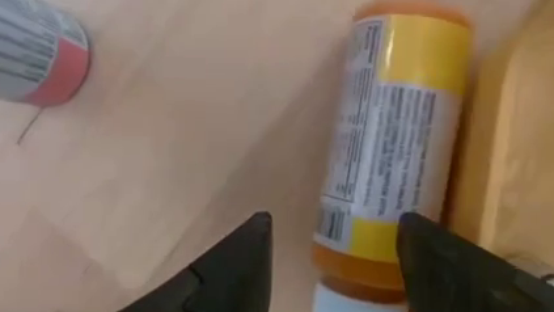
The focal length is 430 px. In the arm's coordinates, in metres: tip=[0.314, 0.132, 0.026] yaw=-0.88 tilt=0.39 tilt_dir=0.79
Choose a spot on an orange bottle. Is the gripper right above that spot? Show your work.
Orange bottle: at (387, 168)
Spot straight below the gripper: (327, 233)
Gap right in the image ~ 0.016 m
Gap up in the image ~ 0.018 m
Image right, in the arm's axes = (cos(yaw), sin(yaw)) = (cos(-0.88), sin(-0.88)) = (0.637, -0.771)
Image up, in the arm's axes = (-sin(yaw), cos(yaw)) = (0.771, 0.637)
Move = gap right * image right + gap up * image up = 0.016 * (0.637, -0.771) + 0.018 * (0.771, 0.637) = (0.024, -0.001) m
New position = tip + move = (0.314, 0.132) + (0.024, -0.001) = (0.338, 0.131) m
Distance to move = sqrt(0.024**2 + (-0.001)**2) = 0.024 m
Lined up (within 0.02 m)? 0.024 >= 0.02, so no
